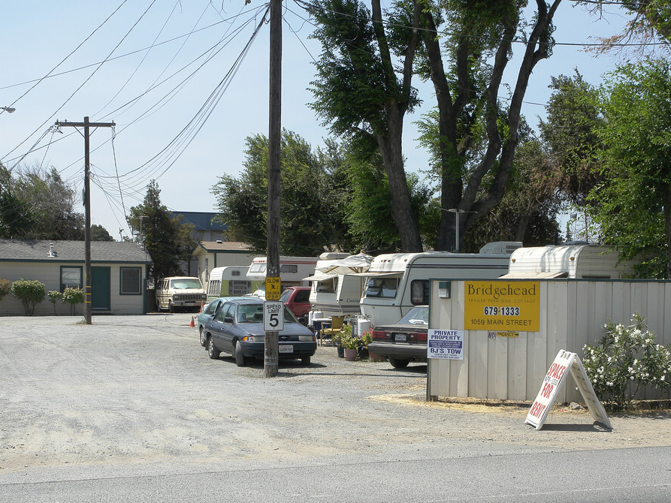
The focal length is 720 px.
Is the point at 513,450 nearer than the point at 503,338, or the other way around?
the point at 513,450

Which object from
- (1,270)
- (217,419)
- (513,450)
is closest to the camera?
(513,450)

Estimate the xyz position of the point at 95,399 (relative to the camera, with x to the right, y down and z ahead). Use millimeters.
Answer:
(-3730, 2298, 11431)

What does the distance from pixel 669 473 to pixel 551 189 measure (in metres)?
23.4

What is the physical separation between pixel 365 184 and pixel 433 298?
1565 centimetres

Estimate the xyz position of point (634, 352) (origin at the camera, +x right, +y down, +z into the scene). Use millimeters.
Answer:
(4147, 1404, 9698)

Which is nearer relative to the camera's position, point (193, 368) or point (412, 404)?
point (412, 404)

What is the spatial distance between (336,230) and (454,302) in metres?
28.9

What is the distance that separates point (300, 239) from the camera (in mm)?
39749

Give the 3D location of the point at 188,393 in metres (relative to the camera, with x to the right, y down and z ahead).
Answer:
(-2.39, 2.33, 11.94)

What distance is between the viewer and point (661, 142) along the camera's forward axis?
1343 centimetres

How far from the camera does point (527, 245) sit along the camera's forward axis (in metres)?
32.7

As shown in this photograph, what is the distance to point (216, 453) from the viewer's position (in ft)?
25.3

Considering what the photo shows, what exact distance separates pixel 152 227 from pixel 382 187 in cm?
2996

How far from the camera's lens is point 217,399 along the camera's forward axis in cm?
1125

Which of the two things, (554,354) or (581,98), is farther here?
(581,98)

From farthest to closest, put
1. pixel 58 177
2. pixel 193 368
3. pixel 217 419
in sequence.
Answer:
pixel 58 177 → pixel 193 368 → pixel 217 419

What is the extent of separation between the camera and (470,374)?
10492mm

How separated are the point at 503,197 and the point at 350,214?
283 inches

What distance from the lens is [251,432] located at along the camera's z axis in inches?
345

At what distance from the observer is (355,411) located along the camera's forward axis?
10238mm

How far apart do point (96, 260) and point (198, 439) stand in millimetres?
31834

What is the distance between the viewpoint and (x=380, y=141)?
2419 centimetres
